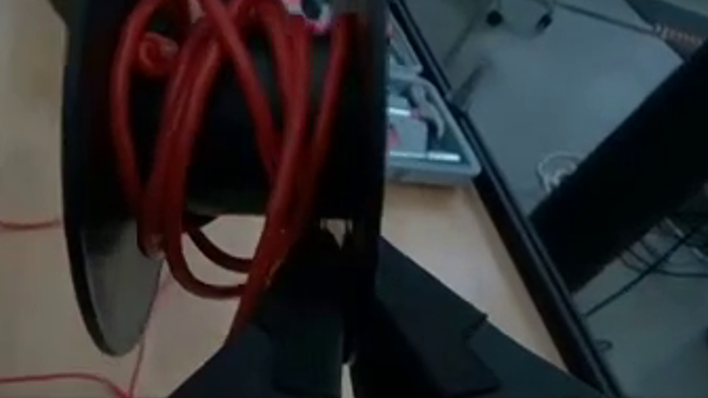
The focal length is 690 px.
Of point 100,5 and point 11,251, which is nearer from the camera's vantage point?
point 100,5

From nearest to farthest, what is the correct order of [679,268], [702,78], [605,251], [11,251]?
[11,251], [702,78], [605,251], [679,268]

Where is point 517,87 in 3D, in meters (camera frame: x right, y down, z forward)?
(0.624, -0.437, 2.715)

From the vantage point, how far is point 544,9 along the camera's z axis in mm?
3405

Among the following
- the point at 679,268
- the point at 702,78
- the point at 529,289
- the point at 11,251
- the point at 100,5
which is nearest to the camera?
the point at 100,5

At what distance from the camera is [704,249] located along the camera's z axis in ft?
7.651

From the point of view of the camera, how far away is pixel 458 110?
2.078ft

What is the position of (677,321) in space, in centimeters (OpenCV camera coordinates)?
(90.5, 34.0, 207.7)

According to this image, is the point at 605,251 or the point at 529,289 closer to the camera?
the point at 529,289

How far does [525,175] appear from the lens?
90.53 inches

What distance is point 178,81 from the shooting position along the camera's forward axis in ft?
0.342

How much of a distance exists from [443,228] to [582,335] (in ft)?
0.404

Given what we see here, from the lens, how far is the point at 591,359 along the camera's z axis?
0.507 meters

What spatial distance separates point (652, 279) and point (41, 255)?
208.7 cm

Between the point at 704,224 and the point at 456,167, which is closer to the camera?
the point at 456,167

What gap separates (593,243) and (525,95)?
5.465 ft

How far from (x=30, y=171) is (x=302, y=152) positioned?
343 mm

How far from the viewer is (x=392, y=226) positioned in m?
0.521

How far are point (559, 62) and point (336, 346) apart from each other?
3.183 meters

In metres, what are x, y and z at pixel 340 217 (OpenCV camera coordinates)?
(-0.002, 0.003, 0.105)

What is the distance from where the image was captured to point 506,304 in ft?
1.724

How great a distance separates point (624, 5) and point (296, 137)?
426.0 cm

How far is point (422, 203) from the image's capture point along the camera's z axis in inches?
21.89
